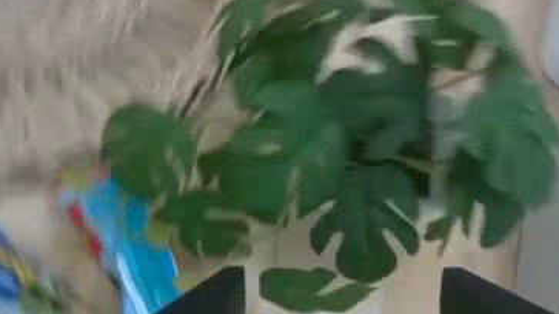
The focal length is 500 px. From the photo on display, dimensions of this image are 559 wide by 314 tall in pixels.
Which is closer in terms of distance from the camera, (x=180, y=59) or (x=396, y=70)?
(x=396, y=70)

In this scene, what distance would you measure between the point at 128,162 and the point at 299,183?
0.288ft

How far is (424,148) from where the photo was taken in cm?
22.3

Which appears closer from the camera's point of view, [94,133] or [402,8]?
[402,8]

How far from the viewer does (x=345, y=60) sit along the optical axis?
235mm

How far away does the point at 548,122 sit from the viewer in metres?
0.205

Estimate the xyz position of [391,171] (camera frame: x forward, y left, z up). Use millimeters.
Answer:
(225, -51, -7)

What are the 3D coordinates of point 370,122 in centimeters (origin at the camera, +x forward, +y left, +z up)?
(22.5, -4.1, 1.5)

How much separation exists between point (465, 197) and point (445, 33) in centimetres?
7.4

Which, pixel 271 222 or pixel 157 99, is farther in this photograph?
pixel 157 99

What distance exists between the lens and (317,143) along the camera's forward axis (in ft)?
0.718

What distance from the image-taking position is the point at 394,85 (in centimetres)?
22.4

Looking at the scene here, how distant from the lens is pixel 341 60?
23.5 cm

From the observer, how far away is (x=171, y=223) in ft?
0.828

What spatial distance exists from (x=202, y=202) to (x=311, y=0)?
0.380 feet

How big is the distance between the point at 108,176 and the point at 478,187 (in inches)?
7.63

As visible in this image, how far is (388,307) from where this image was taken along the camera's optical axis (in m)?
0.298

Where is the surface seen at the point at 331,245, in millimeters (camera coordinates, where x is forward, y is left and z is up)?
(247, -26, -45)

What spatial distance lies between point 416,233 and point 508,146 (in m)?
0.055

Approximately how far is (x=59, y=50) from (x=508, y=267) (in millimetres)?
323

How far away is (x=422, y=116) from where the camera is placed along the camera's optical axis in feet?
0.720
